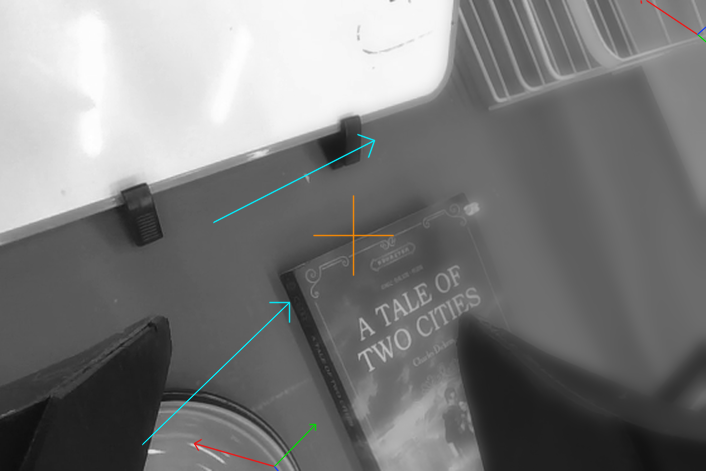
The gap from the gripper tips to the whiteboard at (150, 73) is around fifteen centimetres.
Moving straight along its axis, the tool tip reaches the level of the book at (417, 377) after seven centimetres.
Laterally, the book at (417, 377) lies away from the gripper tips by seven centimetres right.
